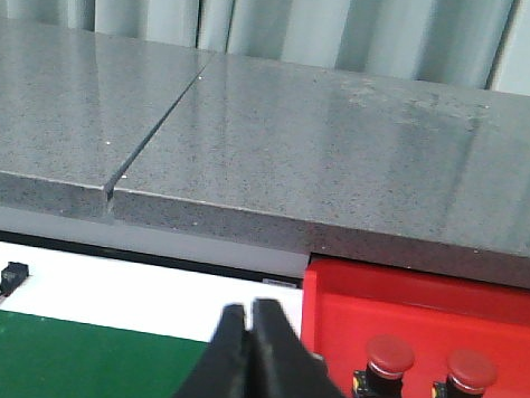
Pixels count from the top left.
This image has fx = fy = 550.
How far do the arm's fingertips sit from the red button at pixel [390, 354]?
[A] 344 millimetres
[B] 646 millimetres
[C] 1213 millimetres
[A] 344 millimetres
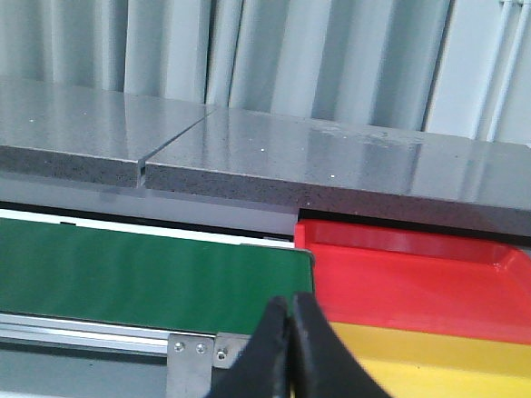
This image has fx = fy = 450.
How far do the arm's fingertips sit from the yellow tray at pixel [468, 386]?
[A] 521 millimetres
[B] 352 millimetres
[B] 352 millimetres
